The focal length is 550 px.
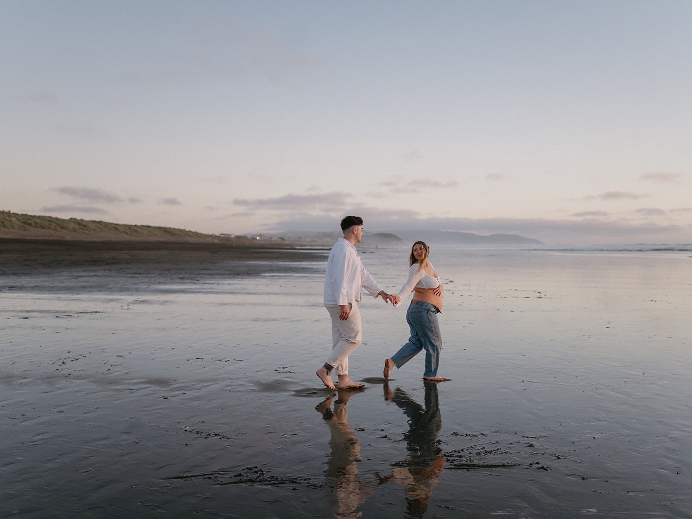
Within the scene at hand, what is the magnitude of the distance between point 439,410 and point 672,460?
2320mm

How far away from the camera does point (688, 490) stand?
13.7 ft

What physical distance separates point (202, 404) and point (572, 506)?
409 centimetres

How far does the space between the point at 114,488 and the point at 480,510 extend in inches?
106

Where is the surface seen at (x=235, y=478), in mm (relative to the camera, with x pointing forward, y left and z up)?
(4369, 867, -1725)

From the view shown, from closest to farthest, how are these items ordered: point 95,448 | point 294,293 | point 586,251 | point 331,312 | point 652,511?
1. point 652,511
2. point 95,448
3. point 331,312
4. point 294,293
5. point 586,251

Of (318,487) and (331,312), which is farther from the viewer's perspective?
(331,312)

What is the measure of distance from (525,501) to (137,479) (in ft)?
9.68

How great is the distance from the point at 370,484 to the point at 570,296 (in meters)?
14.6

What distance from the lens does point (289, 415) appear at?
239 inches

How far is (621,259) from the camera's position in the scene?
154 ft

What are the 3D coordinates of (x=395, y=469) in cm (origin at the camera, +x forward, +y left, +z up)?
(457, -41, -174)

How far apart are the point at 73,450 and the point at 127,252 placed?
44148 mm

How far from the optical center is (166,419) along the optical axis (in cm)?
585

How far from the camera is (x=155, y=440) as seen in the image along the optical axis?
519 centimetres

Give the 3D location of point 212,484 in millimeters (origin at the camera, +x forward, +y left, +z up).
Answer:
(4271, 1026, -1726)

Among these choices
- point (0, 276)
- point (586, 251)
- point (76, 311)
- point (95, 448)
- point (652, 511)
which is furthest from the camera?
point (586, 251)

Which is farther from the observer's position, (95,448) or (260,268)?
(260,268)

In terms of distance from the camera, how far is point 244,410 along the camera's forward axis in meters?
6.17

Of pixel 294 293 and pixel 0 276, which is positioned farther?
pixel 0 276

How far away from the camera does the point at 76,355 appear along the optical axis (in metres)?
8.87

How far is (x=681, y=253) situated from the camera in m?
64.9

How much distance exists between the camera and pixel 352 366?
336 inches
